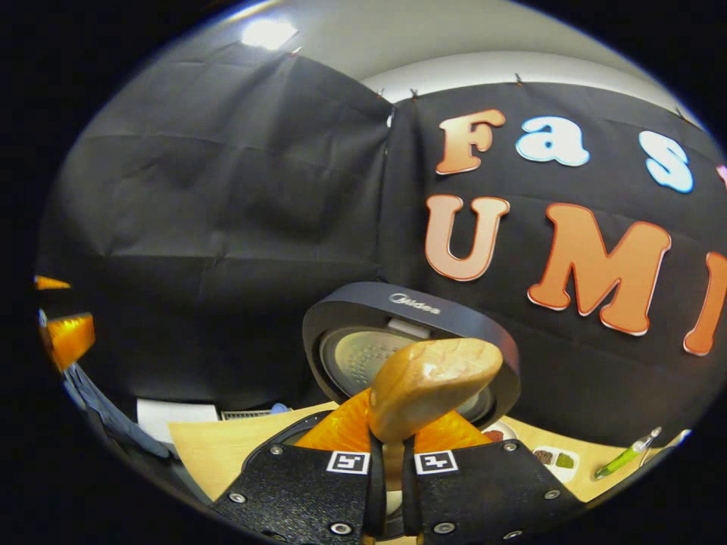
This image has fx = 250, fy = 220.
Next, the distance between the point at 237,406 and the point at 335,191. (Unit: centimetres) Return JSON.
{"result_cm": 113.1}
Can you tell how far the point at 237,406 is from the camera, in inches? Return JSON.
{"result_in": 32.0}
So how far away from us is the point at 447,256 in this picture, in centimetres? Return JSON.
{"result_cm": 83.5}
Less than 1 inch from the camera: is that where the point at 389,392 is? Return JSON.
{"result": false}
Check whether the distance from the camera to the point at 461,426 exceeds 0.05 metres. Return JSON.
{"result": true}
